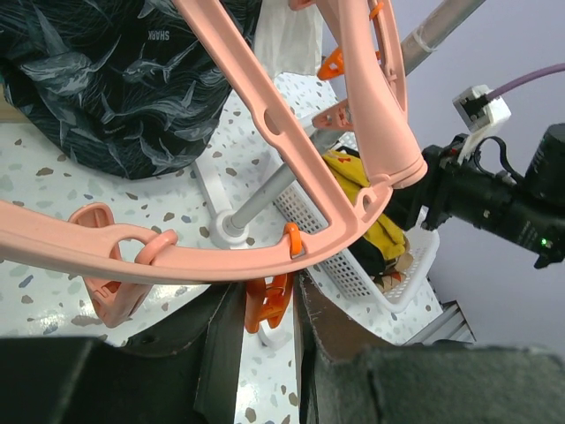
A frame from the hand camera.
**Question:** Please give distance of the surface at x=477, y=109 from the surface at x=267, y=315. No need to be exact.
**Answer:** 31 cm

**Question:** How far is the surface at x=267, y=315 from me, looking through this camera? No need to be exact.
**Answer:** 14 cm

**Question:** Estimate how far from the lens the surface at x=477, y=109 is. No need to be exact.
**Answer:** 33 cm

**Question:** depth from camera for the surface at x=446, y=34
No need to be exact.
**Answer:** 24 cm

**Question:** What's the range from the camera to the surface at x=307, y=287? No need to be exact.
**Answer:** 12 cm

